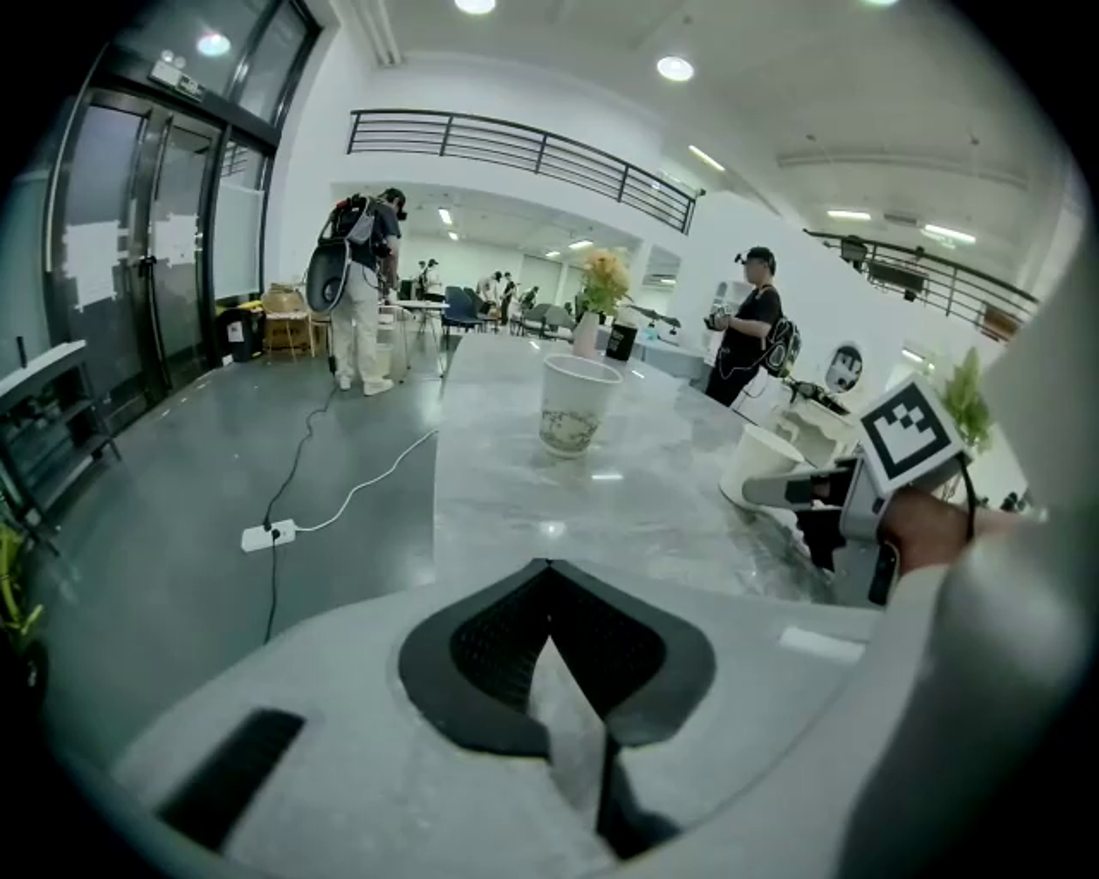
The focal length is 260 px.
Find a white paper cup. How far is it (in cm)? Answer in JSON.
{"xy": [577, 385], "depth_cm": 21.8}
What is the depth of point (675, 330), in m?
4.20
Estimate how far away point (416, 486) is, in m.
1.12
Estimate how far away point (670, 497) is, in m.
0.24
